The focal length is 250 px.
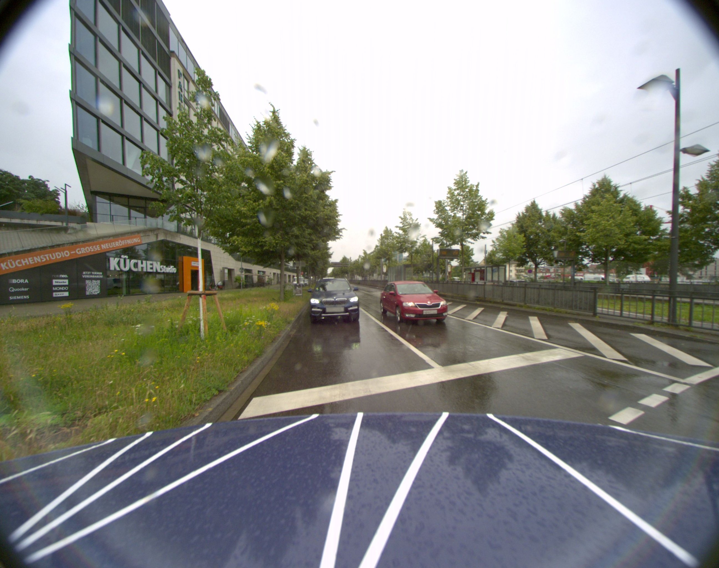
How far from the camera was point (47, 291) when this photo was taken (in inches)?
586

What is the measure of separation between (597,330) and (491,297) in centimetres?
585

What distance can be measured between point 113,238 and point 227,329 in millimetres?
20865

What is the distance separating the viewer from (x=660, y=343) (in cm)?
589

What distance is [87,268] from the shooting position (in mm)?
17226

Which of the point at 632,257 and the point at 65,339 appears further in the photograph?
the point at 632,257

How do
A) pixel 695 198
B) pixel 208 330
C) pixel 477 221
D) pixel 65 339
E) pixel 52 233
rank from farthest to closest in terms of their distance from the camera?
pixel 695 198
pixel 52 233
pixel 477 221
pixel 65 339
pixel 208 330

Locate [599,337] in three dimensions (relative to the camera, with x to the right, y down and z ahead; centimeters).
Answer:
(643, 137, 679)

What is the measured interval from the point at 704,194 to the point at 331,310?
31.6 metres

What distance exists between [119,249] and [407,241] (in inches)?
955

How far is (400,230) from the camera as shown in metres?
27.0

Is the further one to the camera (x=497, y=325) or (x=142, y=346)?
(x=497, y=325)

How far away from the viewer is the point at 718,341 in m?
5.76

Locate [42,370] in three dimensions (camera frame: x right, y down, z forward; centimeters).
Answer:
(-487, 127, 386)

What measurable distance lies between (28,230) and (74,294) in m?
5.94

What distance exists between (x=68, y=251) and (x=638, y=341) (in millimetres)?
27393

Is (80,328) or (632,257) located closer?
(80,328)

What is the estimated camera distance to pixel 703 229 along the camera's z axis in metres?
21.5

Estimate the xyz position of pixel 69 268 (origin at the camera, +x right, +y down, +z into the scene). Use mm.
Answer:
(-18572, -1139, 16102)

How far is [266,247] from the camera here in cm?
1282

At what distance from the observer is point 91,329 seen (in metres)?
6.81

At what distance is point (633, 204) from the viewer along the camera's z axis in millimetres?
26860

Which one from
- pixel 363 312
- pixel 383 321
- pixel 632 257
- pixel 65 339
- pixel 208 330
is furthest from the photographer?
pixel 632 257
